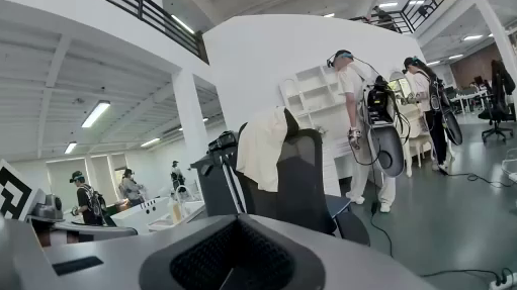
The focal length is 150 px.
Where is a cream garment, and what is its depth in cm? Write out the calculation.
Position in the image: (263, 135)
Edges: (255, 181), (267, 110)
Size in pixels = √((267 − 255)² + (181 − 110)²) = 72 px
Real size ≈ 39.7 cm
Distance = focal length × real size / size in pixels = 150 × 39.7 / 72 = 82.7 cm
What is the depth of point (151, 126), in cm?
462.9
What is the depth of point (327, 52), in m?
2.098
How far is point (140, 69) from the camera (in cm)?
196.7
